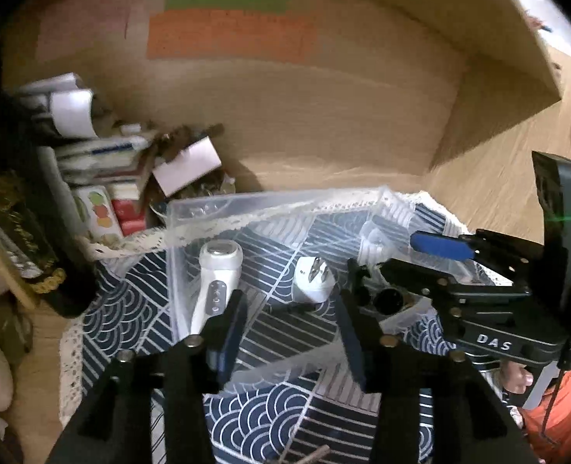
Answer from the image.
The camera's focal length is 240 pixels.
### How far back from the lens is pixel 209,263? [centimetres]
19.5

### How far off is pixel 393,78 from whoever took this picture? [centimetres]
28.5

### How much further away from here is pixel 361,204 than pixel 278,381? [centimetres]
15.3

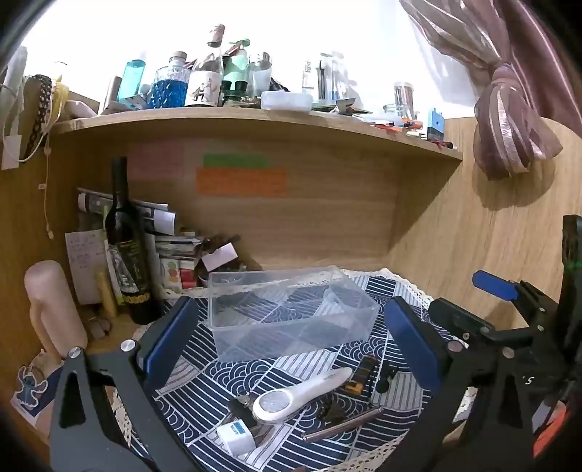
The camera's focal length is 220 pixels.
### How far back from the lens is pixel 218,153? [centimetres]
44.3

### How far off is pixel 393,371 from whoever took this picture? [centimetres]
26.7

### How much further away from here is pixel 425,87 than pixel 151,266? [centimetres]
8.8

